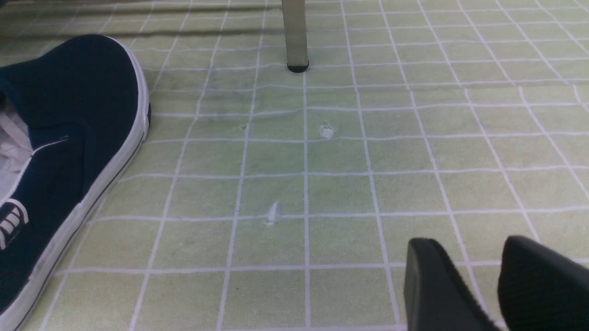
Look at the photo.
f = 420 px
**Question:** Looking at this photo, what's the depth of the surface at <94, 66>?
A) 0.096m
B) 0.673m
C) 0.183m
D) 0.351m
**Answer:** D

**Question:** Is the gap between the camera and the surface at <98, 216> smaller than 0.4m?
A) No
B) Yes
**Answer:** B

**Question:** In terms of depth, which comes first from the camera: the surface at <557, 188> or the surface at <352, 309>?
A) the surface at <352, 309>
B) the surface at <557, 188>
**Answer:** A

**Question:** When you look at this picture and think about how far things are from the camera, which would you say is nearer, the surface at <337, 239> or the surface at <118, 194>?
A) the surface at <118, 194>
B) the surface at <337, 239>
**Answer:** B

**Question:** How far does the camera sit from the surface at <453, 182>?
A) 0.159m
B) 1.113m
C) 0.581m
D) 0.304m
**Answer:** D

**Question:** Could you work out the distance between the surface at <118, 194> and the surface at <557, 188>?
A) 0.321m
B) 0.632m
**Answer:** A

